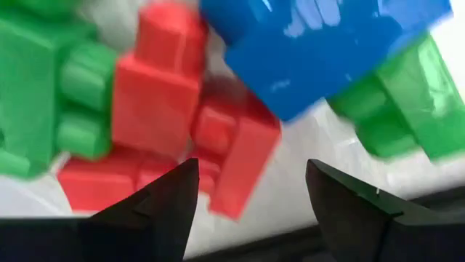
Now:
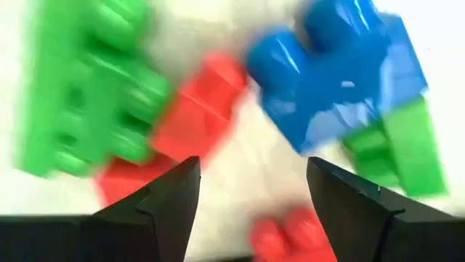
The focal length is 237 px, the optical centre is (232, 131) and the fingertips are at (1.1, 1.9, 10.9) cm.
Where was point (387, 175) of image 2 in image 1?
[400, 139]
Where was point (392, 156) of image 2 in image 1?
[402, 116]
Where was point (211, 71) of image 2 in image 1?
[152, 27]
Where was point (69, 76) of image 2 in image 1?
out of view
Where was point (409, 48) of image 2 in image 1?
out of view
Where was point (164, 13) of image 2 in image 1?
out of view
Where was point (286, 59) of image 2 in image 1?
out of view
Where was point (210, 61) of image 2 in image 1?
[148, 14]
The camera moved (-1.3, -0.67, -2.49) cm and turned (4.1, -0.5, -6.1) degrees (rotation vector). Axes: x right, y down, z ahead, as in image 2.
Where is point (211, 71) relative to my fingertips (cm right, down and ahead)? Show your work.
Match in image 1: (152, 27)
Lens distortion: small
With the camera's turn undone = (152, 27) rotated by (-4.1, 0.5, 6.1) degrees = (167, 39)
Parallax in x = 167 − 211 = -44 px
Pixels from centre = 167 − 232 = -65 px
Depth = (focal length × move right − pixels from centre × move ahead) / parallax = (237 × (-1.3) − (-65) × (-2.49)) / (-44) = (-308.1 − 161.85) / (-44) = -469.95 / (-44) = 10.7 cm
Right of the camera = (x − centre x) × depth / focal length = (211 − 232) × 10.7 / 237 = -0.9 cm
Down from the camera = (y − centre y) × depth / focal length = (71 − 131) × 10.7 / 237 = -2.7 cm
From the fingertips = (right, down, depth) − fingertips = (-0.9, -2.7, 10.7) − (1.1, 1.9, 10.9) = (-2.0, -4.6, -0.2) cm
Between the fingers? no
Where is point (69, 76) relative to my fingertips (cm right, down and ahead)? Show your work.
Match in image 1: out of view, so can't triangulate
Depth ≈ 11.3 cm
Right of the camera = (x − centre x) × depth / focal length = (69 − 232) × 11.3 / 237 = -7.8 cm
Down from the camera = (y − centre y) × depth / focal length = (76 − 131) × 11.3 / 237 = -2.6 cm
From the fingertips = (right, down, depth) − fingertips = (-7.8, -2.6, 11.3) − (1.1, 1.9, 10.9) = (-8.9, -4.5, 0.4) cm
Between the fingers? no
